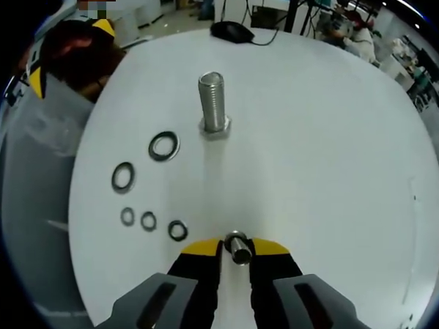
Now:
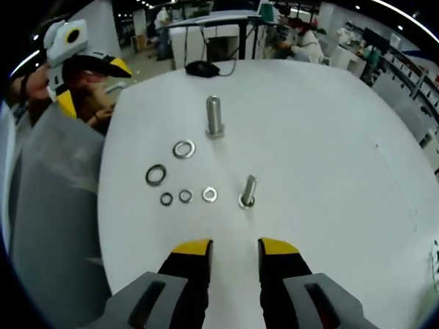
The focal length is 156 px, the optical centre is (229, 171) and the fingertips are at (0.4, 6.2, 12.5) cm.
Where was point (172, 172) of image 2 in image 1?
[142, 178]
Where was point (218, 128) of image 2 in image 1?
[218, 124]
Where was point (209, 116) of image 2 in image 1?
[205, 105]
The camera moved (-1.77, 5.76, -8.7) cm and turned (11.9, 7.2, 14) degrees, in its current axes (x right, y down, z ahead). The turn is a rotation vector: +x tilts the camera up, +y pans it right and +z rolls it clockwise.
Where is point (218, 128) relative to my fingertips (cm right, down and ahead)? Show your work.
Same point in image 1: (218, 124)
Lens distortion: small
With the camera's turn undone = (218, 124) rotated by (-11.9, -7.2, -14) degrees = (192, 163)
Parallax in y = 163 − 128 = 35 px
Pixels from centre = 163 − 171 = -8 px
Depth = (focal length × move down − pixels from centre × move ahead) ÷ parallax = (156 × 5.76 − (-8) × (-8.7)) ÷ 35 = (898.56 − 69.6) ÷ 35 = 828.96 ÷ 35 = 23.7 cm
Right of the camera ≈ -1.8 cm
Down from the camera ≈ -6.7 cm
From the fingertips = (right, down, depth) − fingertips = (-1.8, -6.7, 23.7) − (0.4, 6.2, 12.5) = (-2.2, -12.9, 11.2) cm
Between the fingers? no
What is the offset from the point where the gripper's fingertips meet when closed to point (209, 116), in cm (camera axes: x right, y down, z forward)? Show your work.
Same point in image 1: (205, 105)
Lens distortion: small
With the camera's turn undone = (205, 105) rotated by (-11.9, -7.2, -14) degrees = (175, 149)
Parallax in x = 175 − 209 = -34 px
Pixels from centre = 175 − 229 = -54 px
Depth = (focal length × move right − pixels from centre × move ahead) ÷ parallax = (156 × (-1.77) − (-54) × (-8.7)) ÷ (-34) = (-276.12 − 469.8) ÷ (-34) = -745.92 ÷ (-34) = 21.9 cm
Right of the camera ≈ -2.9 cm
Down from the camera ≈ -8.2 cm
From the fingertips = (right, down, depth) − fingertips = (-2.9, -8.2, 21.9) − (0.4, 6.2, 12.5) = (-3.3, -14.4, 9.4) cm
Between the fingers? no
